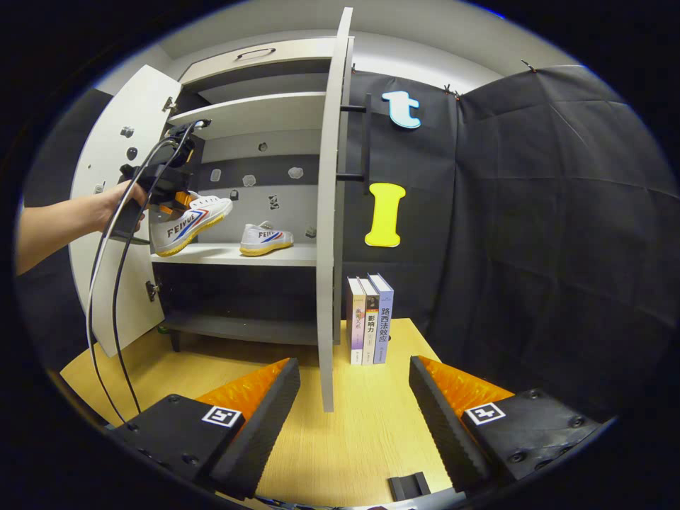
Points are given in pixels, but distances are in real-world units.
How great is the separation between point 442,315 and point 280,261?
959 mm

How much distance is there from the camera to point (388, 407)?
1.290ft

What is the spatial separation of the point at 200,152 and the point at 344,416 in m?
1.01

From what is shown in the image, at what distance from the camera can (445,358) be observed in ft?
3.21

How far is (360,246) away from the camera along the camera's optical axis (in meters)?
0.93

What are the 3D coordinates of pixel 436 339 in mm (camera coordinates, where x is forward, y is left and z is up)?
(1073, -524, -524)

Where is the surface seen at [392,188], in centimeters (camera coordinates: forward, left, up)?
(90.7, -22.2, 32.1)

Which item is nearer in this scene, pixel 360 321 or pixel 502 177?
pixel 360 321

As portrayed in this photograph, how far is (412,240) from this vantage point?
38.97 inches

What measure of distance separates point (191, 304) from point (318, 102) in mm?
769

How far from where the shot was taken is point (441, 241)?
1.04m

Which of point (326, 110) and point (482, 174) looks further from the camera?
point (482, 174)

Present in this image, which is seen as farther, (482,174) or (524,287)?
(482,174)

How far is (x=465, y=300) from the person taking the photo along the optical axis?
0.92 meters

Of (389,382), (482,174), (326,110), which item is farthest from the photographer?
(482,174)

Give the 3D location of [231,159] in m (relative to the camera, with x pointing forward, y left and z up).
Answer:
(0.661, 0.384, 0.378)

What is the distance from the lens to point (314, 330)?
20.89 inches

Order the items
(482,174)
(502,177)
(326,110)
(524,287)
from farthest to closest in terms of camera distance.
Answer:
(482,174), (502,177), (524,287), (326,110)

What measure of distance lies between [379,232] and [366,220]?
8.0 cm

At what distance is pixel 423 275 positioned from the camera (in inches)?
41.61

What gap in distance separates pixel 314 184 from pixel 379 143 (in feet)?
1.36

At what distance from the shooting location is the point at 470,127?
2.739ft

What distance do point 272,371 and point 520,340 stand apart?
2.894 ft
